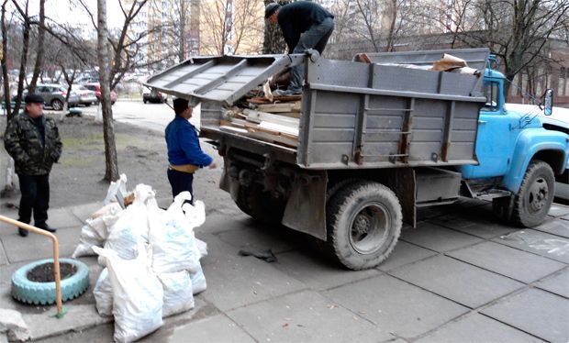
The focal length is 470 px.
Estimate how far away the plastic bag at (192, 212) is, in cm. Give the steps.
Endpoints: (196, 200), (196, 227)
Real size ≈ 25.4 cm
Size in the image = 227 - 200 = 27 px
Depth = focal length * real size / size in the image = 470 * 25.4 / 27 = 442.1 cm
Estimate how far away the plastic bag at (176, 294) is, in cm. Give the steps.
Endpoints: (173, 272), (178, 314)
Real size ≈ 33.0 cm
Size in the image = sqrt((178 - 173)^2 + (314 - 272)^2) = 42 px
Depth = focal length * real size / size in the image = 470 * 33.0 / 42 = 369.3 cm
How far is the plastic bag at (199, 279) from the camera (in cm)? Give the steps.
Endpoints: (198, 265), (203, 291)
Real size ≈ 23.1 cm
Size in the image = sqrt((203 - 198)^2 + (291 - 265)^2) = 26 px
Depth = focal length * real size / size in the image = 470 * 23.1 / 26 = 417.6 cm
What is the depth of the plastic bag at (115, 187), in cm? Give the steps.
Endpoints: (123, 173), (113, 202)
Real size ≈ 33.5 cm
Size in the image = sqrt((123 - 113)^2 + (202 - 173)^2) = 31 px
Depth = focal length * real size / size in the image = 470 * 33.5 / 31 = 507.9 cm
